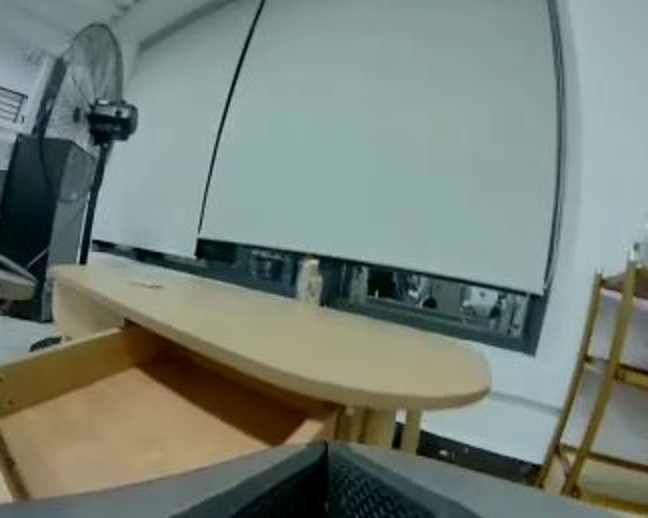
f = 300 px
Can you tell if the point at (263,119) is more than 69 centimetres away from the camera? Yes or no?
yes
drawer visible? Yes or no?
yes
